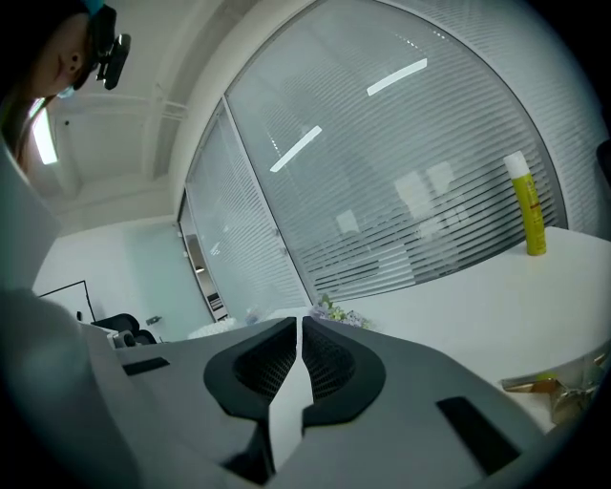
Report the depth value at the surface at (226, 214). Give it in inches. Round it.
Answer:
34in, roughly.
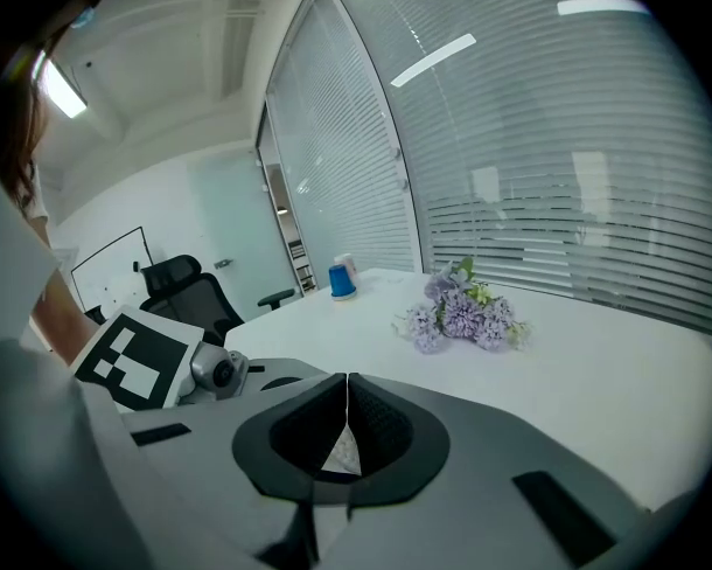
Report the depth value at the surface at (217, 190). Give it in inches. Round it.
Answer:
60in, roughly.
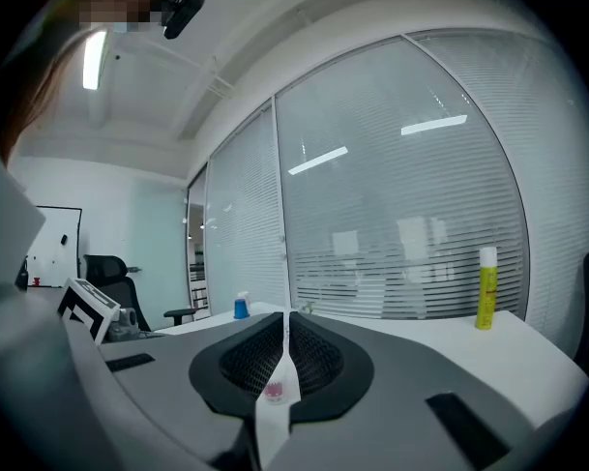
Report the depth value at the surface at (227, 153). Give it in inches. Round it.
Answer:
48in, roughly.
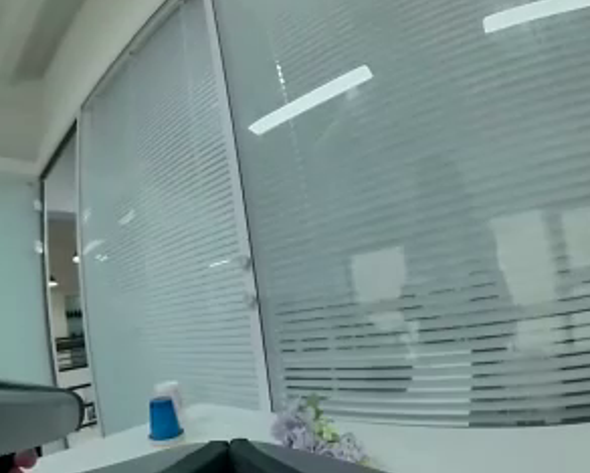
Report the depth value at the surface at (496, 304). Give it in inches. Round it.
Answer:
18in, roughly.
